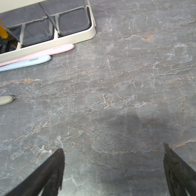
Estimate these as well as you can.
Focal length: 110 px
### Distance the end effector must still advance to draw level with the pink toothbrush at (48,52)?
175 mm along the approach axis.

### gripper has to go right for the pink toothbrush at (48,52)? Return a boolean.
false

